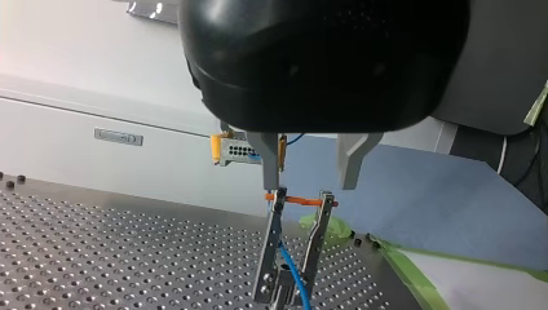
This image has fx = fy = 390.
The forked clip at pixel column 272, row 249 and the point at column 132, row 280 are 9.3 in apart.
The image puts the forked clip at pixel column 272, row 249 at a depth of 7.9 in.
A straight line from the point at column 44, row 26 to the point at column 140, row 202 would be 33.8 in long.
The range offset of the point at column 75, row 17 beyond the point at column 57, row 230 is 27.2 in.
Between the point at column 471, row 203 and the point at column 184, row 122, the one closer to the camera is the point at column 471, row 203.
